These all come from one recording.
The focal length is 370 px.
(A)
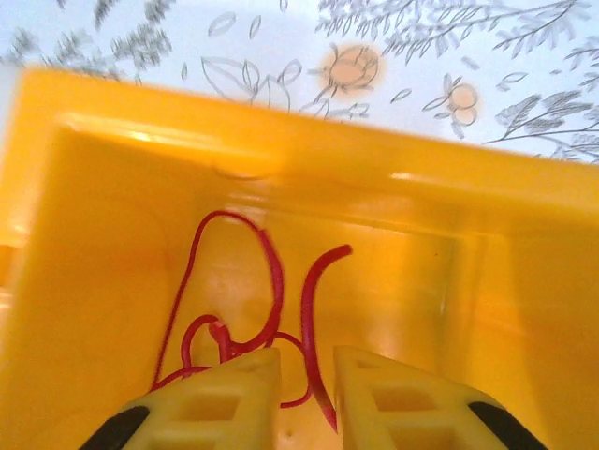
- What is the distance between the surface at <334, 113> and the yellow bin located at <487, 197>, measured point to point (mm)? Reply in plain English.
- Straight-line distance, the surface at <334, 113> to the yellow bin located at <487, 197>: 86mm.
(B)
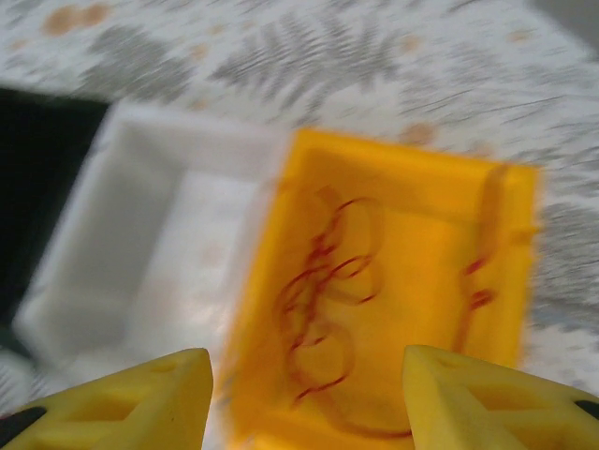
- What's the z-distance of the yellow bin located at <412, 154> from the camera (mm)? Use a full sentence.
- The yellow bin located at <412, 154> sits 185mm from the camera.
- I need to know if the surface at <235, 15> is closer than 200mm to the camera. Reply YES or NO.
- NO
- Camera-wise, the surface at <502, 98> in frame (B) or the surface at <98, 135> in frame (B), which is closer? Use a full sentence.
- Between the surface at <502, 98> in frame (B) and the surface at <98, 135> in frame (B), the one closer to the camera is the surface at <98, 135> in frame (B).
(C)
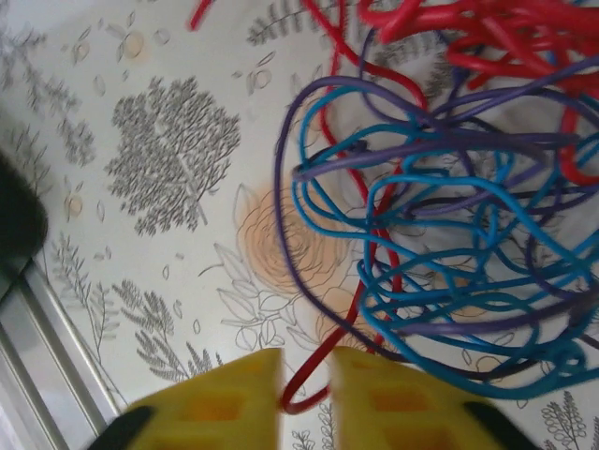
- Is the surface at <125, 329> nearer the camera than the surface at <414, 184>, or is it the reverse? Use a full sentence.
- Of the surface at <125, 329> and the surface at <414, 184>, the camera is closer to the surface at <414, 184>.
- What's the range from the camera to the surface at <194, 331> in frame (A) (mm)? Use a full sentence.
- Measured from the camera, the surface at <194, 331> in frame (A) is 133mm away.
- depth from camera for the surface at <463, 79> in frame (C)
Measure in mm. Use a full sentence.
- The surface at <463, 79> in frame (C) is at a depth of 106mm.
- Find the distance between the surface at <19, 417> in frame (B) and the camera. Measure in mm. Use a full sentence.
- Looking through the camera, the surface at <19, 417> in frame (B) is about 62mm away.
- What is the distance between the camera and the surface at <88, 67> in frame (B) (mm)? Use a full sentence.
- Looking through the camera, the surface at <88, 67> in frame (B) is about 354mm away.
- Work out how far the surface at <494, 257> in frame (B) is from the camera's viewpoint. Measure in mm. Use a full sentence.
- Relative to the camera, the surface at <494, 257> in frame (B) sits at a depth of 170mm.
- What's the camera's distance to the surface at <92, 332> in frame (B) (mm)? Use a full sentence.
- The image puts the surface at <92, 332> in frame (B) at a depth of 237mm.
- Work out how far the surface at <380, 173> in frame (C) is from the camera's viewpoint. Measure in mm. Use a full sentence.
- Measured from the camera, the surface at <380, 173> in frame (C) is 117mm away.
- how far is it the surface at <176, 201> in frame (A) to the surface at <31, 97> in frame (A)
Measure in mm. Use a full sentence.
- Between the surface at <176, 201> in frame (A) and the surface at <31, 97> in frame (A), the distance is 56mm.
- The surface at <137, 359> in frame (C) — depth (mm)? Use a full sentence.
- The surface at <137, 359> in frame (C) appears at a camera distance of 155mm.
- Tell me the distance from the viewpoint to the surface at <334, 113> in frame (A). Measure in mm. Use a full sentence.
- Relative to the camera, the surface at <334, 113> in frame (A) sits at a depth of 143mm.
